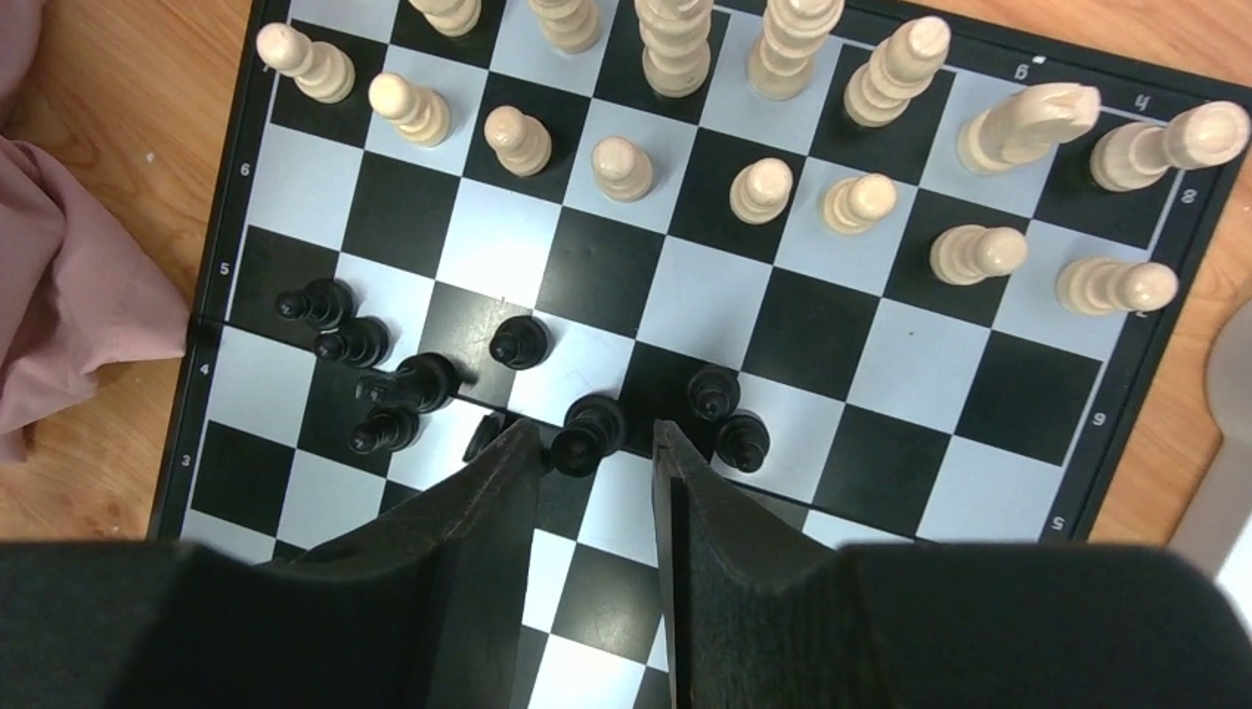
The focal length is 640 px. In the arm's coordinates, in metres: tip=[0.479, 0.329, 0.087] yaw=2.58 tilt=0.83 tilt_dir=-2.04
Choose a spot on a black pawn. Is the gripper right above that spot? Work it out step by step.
Black pawn: at (518, 340)
Where the gripper would land: (602, 424)
Offset right in the image ≈ -0.023 m
Offset up in the image ≈ 0.021 m
Image right, in the arm's axes = (cos(yaw), sin(yaw)) = (cos(2.58), sin(2.58)) = (-0.846, 0.533)
Image up, in the arm's axes = (-sin(yaw), cos(yaw)) = (-0.533, -0.846)
Move = offset right * image right + offset up * image up = -0.023 * (-0.846, 0.533) + 0.021 * (-0.533, -0.846) = (0.008, -0.030) m
New position = tip + move = (0.479, 0.329) + (0.008, -0.030) = (0.487, 0.299) m
Length of the move = sqrt(0.008^2 + (-0.030)^2) = 0.031 m
Lined up (within 0.02 m)? 0.031 >= 0.02, so no
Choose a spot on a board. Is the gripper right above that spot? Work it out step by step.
Board: at (945, 398)
Where the gripper would land: (602, 424)
Offset right in the image ≈ 0.096 m
Offset up in the image ≈ 0.006 m
Image right, in the arm's axes = (cos(yaw), sin(yaw)) = (cos(2.58), sin(2.58)) = (-0.846, 0.533)
Image up, in the arm's axes = (-sin(yaw), cos(yaw)) = (-0.533, -0.846)
Move = offset right * image right + offset up * image up = 0.096 * (-0.846, 0.533) + 0.006 * (-0.533, -0.846) = (-0.084, 0.046) m
New position = tip + move = (0.479, 0.329) + (-0.084, 0.046) = (0.395, 0.375) m
Length of the move = sqrt((-0.084)^2 + 0.046^2) = 0.096 m
Lined up (within 0.02 m)? 0.096 >= 0.02, so no
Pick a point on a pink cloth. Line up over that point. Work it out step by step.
Pink cloth: at (93, 309)
Where the gripper would land: (602, 424)
Offset right in the image ≈ -0.153 m
Offset up in the image ≈ 0.029 m
Image right, in the arm's axes = (cos(yaw), sin(yaw)) = (cos(2.58), sin(2.58)) = (-0.846, 0.533)
Image up, in the arm's axes = (-sin(yaw), cos(yaw)) = (-0.533, -0.846)
Move = offset right * image right + offset up * image up = -0.153 * (-0.846, 0.533) + 0.029 * (-0.533, -0.846) = (0.114, -0.106) m
New position = tip + move = (0.479, 0.329) + (0.114, -0.106) = (0.593, 0.223) m
Length of the move = sqrt(0.114^2 + (-0.106)^2) = 0.156 m
Lined up before moving (within 0.02 m)? 0.156 >= 0.02, so no
